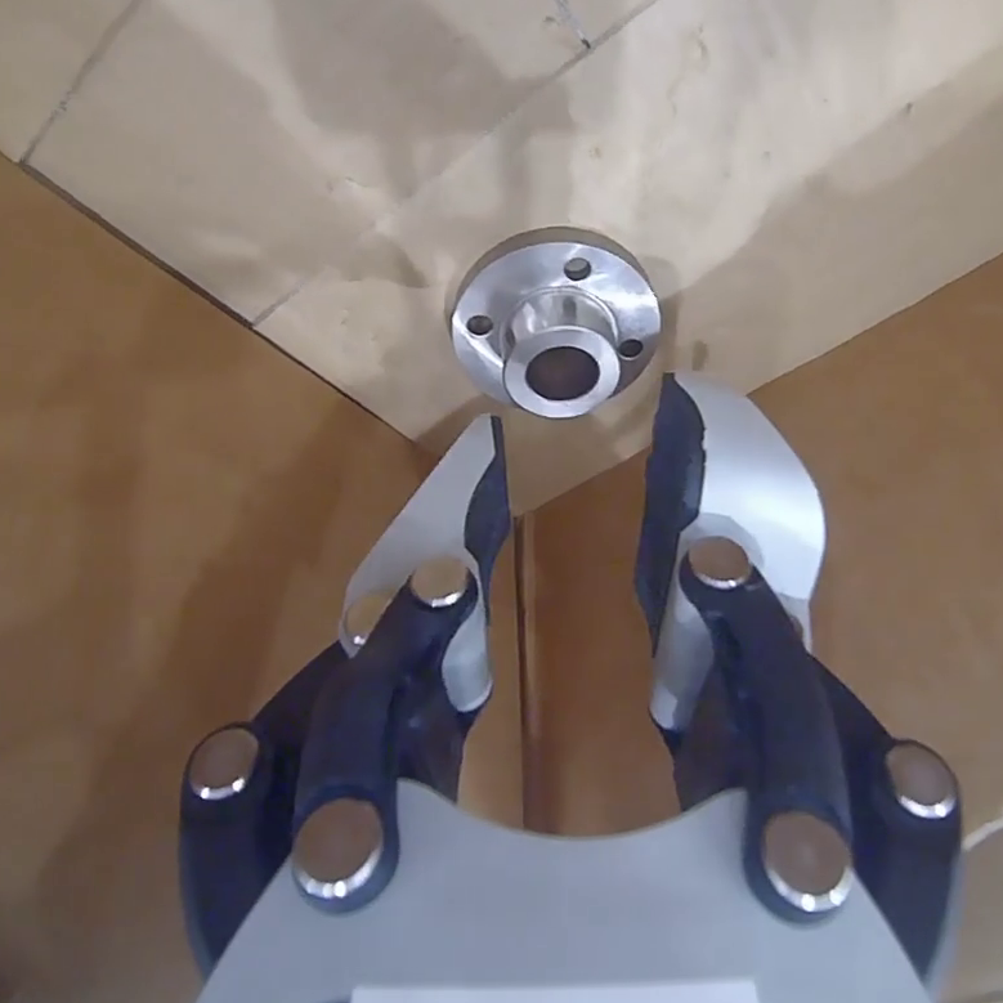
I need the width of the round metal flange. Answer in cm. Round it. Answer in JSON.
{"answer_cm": 5}
